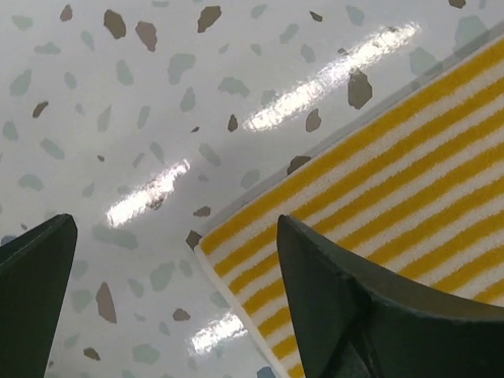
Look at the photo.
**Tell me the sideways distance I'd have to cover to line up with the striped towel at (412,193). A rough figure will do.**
right 5 inches

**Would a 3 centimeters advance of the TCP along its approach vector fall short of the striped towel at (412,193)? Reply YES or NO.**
YES

